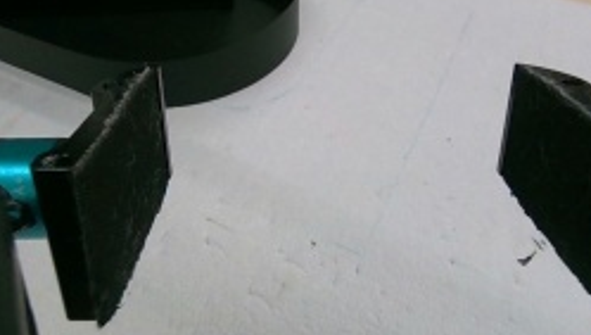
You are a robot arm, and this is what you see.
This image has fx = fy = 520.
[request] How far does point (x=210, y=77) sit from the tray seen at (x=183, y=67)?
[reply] 15 mm.
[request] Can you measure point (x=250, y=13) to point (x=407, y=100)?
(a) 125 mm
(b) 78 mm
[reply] a
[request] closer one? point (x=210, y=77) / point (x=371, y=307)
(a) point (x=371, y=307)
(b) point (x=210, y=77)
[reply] a
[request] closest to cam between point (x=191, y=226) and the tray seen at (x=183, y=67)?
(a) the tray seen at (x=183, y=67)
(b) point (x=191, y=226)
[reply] b
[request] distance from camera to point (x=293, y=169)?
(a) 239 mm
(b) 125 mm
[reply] a
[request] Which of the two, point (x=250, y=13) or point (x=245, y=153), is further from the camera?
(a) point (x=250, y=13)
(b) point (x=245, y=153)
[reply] a
